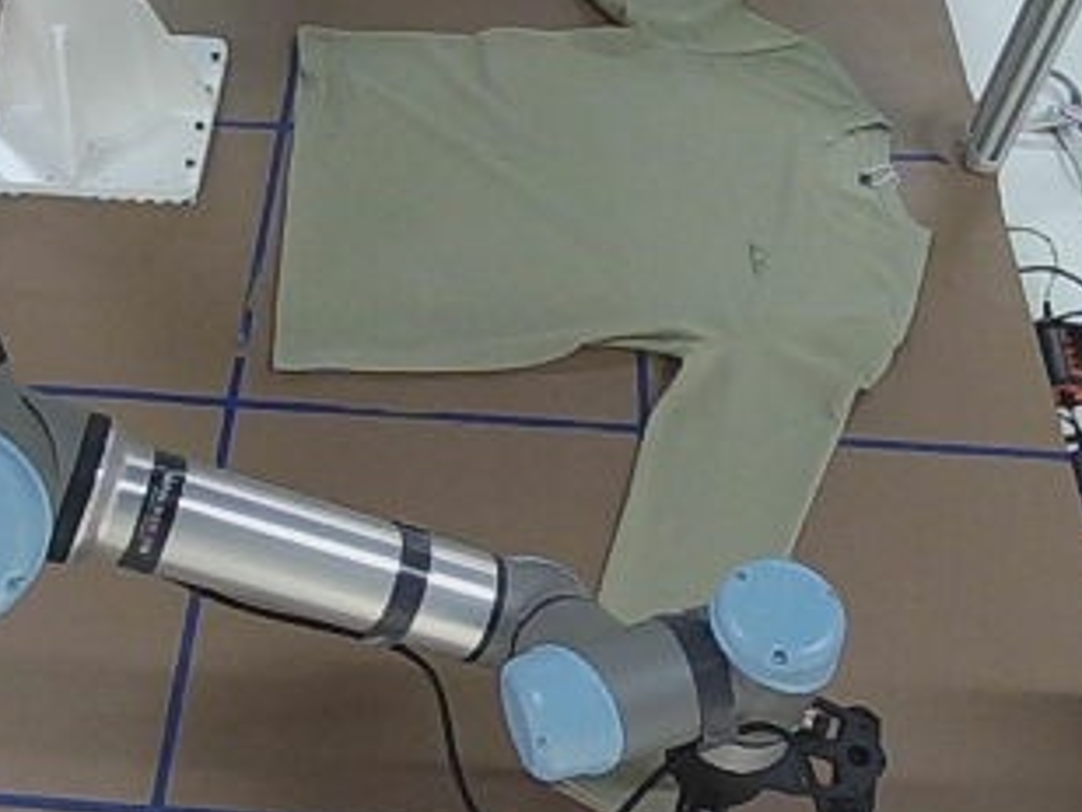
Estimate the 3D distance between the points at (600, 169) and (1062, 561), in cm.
62.4
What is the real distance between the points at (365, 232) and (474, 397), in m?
0.245
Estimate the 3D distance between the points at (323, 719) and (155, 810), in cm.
15.1
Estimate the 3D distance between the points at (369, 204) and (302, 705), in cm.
58.8
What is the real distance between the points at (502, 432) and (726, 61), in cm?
62.0
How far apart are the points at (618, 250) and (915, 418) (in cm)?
34.3
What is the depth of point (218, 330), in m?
1.307
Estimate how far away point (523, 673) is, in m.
0.737
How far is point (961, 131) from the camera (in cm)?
143.8
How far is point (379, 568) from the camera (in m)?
0.813
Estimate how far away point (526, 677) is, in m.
0.734
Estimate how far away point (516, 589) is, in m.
0.844
